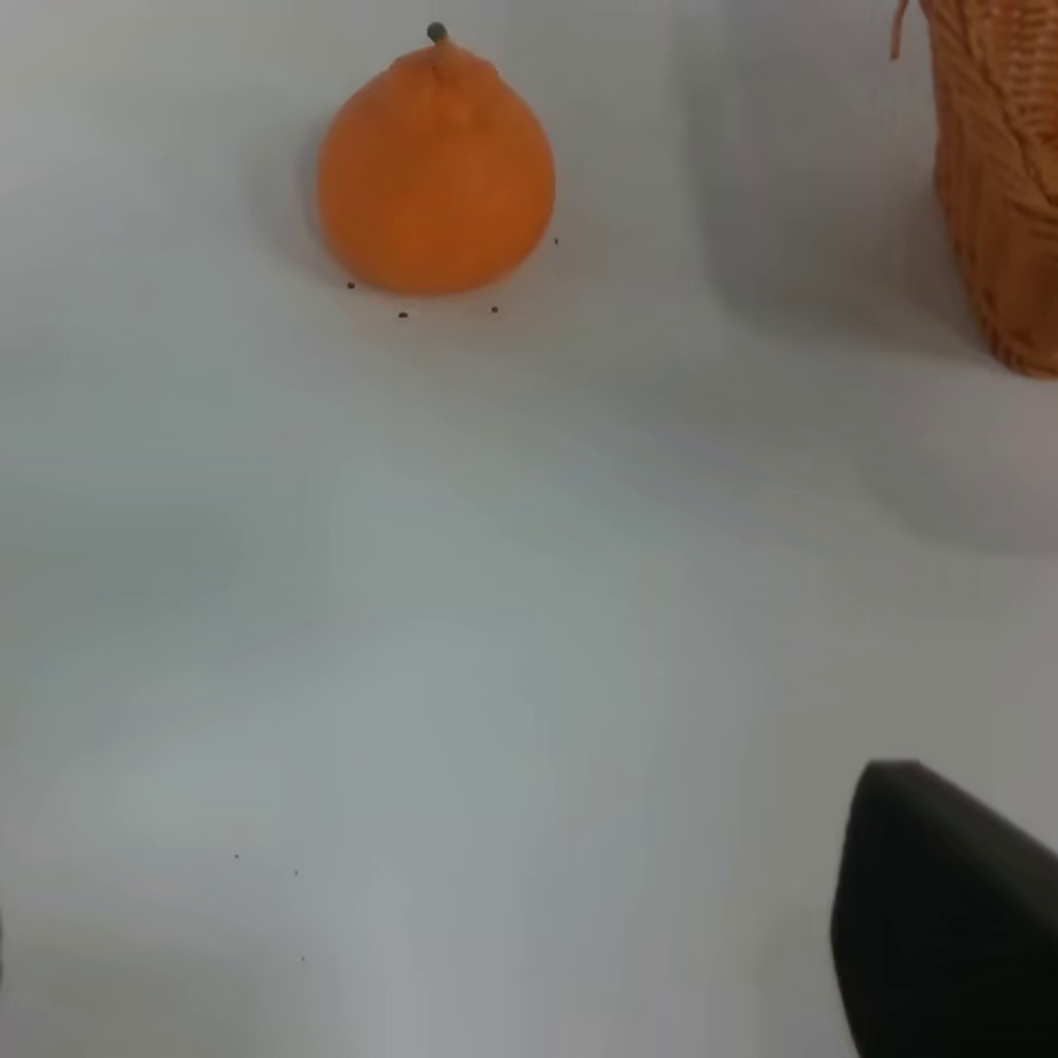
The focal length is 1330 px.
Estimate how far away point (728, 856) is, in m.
0.38
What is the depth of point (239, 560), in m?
0.43
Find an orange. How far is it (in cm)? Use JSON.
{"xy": [437, 168], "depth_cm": 43.8}
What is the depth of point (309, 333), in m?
0.48
